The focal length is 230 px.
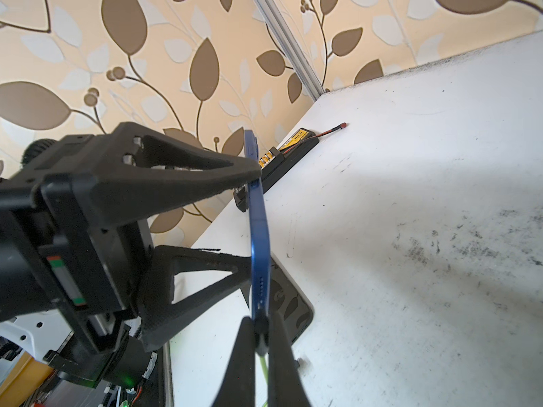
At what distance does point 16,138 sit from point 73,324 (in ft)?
2.04

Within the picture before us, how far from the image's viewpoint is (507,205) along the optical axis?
23.1 centimetres

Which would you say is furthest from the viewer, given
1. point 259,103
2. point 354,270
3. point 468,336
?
point 259,103

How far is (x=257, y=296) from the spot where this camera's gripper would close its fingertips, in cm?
1.2

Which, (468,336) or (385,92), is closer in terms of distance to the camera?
(468,336)

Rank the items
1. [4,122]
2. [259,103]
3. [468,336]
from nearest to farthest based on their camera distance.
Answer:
[468,336], [4,122], [259,103]

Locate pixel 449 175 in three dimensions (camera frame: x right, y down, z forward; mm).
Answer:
(211, -31, 287)

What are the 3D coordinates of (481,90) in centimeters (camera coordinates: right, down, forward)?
(29.7, -15.1, 34.4)

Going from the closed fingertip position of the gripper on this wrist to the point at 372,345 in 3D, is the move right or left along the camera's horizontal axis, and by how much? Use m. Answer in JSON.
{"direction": "right", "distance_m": 0.100}

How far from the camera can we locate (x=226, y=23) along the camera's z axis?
0.62 metres

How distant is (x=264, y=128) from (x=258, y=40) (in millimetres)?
236

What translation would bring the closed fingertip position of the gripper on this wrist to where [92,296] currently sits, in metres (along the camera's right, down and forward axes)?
(-0.082, -0.006, 0.011)

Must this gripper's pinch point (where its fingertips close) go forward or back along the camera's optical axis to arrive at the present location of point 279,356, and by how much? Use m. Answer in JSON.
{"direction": "back", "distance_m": 0.023}

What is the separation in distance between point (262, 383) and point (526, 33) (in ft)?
1.97

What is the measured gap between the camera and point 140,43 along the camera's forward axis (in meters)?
0.54

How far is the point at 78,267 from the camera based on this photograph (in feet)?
0.32

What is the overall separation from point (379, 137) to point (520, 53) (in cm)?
19.8

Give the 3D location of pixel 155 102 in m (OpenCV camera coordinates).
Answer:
(-0.310, -0.254, 0.585)

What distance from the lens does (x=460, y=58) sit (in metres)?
0.42

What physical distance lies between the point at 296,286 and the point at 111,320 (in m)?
0.23

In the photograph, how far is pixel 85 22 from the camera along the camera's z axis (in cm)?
48.1

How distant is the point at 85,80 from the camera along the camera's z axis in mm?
505

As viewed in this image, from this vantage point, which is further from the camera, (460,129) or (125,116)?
(125,116)

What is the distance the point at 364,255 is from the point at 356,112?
14.21 inches

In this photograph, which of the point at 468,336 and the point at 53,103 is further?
the point at 53,103

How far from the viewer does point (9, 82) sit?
1.460 ft

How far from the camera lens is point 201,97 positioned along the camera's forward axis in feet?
2.09
